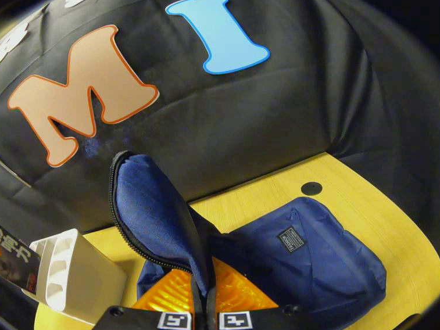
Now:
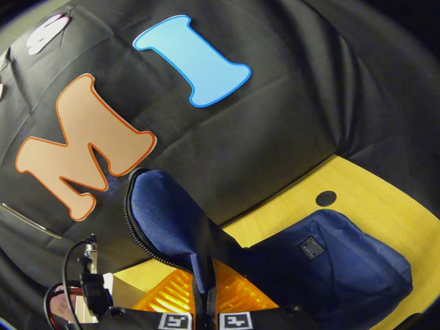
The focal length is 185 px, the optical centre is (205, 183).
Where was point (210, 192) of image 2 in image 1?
[197, 159]
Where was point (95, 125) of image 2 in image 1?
[102, 70]
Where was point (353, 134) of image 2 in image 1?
[348, 137]
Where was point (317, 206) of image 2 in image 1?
[301, 194]
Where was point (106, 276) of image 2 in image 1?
[69, 233]
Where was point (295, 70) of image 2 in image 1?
[310, 65]
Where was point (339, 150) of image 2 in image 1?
[330, 149]
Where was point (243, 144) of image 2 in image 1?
[242, 119]
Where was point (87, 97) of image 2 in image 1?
[104, 44]
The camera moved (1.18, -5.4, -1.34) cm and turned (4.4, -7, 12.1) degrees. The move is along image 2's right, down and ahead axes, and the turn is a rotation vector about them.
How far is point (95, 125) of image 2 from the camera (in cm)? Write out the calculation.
Match in image 1: (102, 70)
Lens distortion: too large to triangulate
Depth by eye ≈ 33.4 cm
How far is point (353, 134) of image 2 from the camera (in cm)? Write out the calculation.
Match in image 1: (348, 137)
Lens distortion: too large to triangulate
Depth by eye ≈ 39.6 cm
